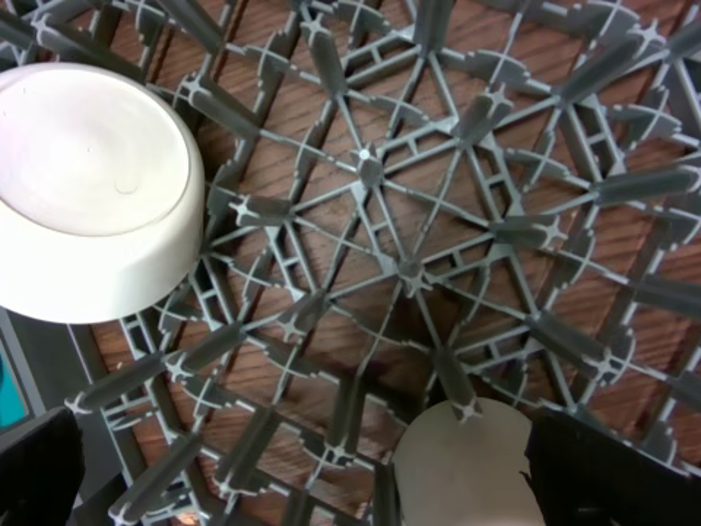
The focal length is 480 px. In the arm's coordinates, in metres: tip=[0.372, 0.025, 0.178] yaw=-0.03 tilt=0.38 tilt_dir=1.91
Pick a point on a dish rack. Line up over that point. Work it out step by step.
Dish rack: at (700, 86)
Spot straight below the gripper: (351, 300)
Offset right in the picture ≈ 0.169 m
Offset up in the picture ≈ 0.110 m
Picture right, in the arm's axes = (cos(yaw), sin(yaw)) = (cos(-0.03), sin(-0.03)) = (1.000, -0.030)
Picture up, in the arm's axes = (-sin(yaw), cos(yaw)) = (0.030, 1.000)
Move = offset right × picture right + offset up × picture up = 0.169 × (1.000, -0.030) + 0.110 × (0.030, 1.000) = (0.172, 0.105) m
New position = tip + move = (0.372, 0.025) + (0.172, 0.105) = (0.544, 0.130) m
Length of the move = √(0.172² + 0.105²) = 0.202 m
Lined up already (within 0.02 m)? 0.202 ≥ 0.02, so no
